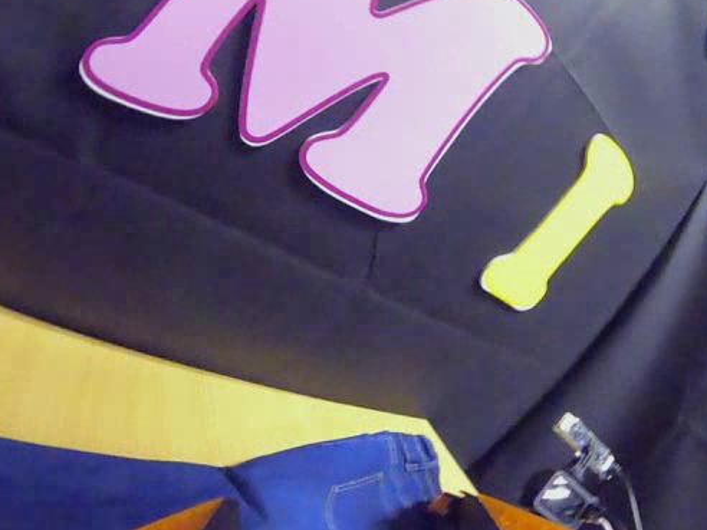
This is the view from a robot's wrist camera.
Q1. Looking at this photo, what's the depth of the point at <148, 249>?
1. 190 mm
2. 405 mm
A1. 2.

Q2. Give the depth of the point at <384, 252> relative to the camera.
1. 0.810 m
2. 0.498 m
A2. 2.

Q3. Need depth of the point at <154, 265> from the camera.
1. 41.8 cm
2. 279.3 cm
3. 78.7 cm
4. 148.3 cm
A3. 1.

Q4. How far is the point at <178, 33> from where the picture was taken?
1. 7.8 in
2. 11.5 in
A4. 2.

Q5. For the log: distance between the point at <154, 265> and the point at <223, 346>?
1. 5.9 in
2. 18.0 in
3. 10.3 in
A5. 1.

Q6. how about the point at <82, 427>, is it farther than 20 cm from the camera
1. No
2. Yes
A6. 2.

